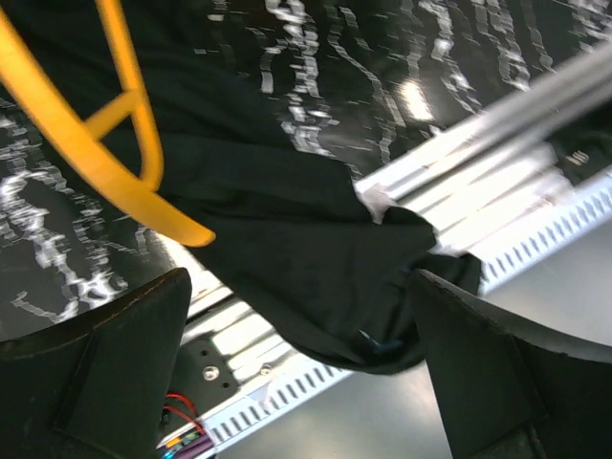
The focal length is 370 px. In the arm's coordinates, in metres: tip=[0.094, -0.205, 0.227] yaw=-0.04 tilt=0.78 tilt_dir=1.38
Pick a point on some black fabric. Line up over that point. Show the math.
Black fabric: pixel (300, 249)
Where the gripper would land: (273, 237)
Offset right in the image ≈ 0.023 m
Offset up in the image ≈ -0.011 m
Image right, in the arm's axes = (cos(yaw), sin(yaw)) = (cos(-0.04), sin(-0.04)) = (0.999, -0.040)
Image up, in the arm's axes = (-sin(yaw), cos(yaw)) = (0.040, 0.999)
Move = offset right × image right + offset up × image up = 0.023 × (0.999, -0.040) + (-0.011) × (0.040, 0.999) = (0.023, -0.012) m
New position = tip + move = (0.094, -0.205) + (0.023, -0.012) = (0.117, -0.217) m
Length of the move = √(0.023² + (-0.012)²) = 0.026 m
Already lined up (within 0.02 m)? 0.026 ≥ 0.02, so no
